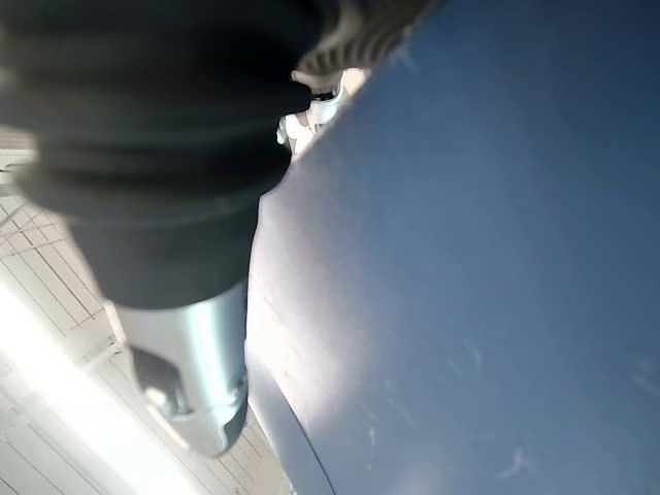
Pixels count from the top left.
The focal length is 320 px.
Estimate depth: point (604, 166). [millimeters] Depth: 61 mm.
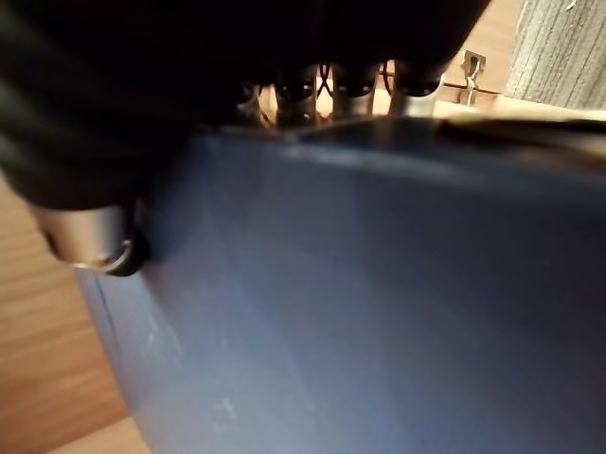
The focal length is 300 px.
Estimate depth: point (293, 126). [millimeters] Depth: 108 mm.
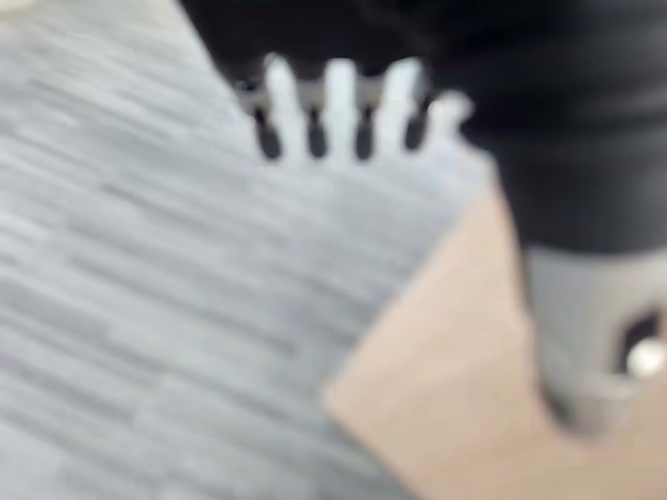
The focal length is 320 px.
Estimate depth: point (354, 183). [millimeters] Depth: 1033 mm.
